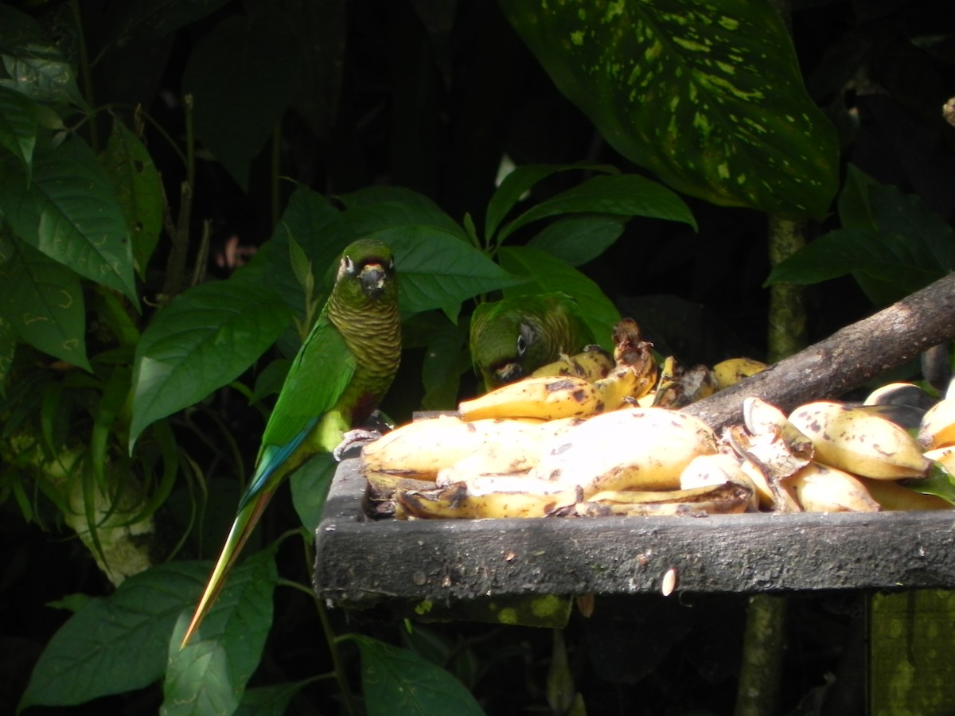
> Give the 3D distance separating the perched parakeet located at [323, 388] and the green leaf located at [608, 202]. In cm, please.
21.2
> depth of the perched parakeet located at [323, 388]
In cm, please.
96.9
> Camera distance of the green leaf located at [608, 202] in cm?
100.1
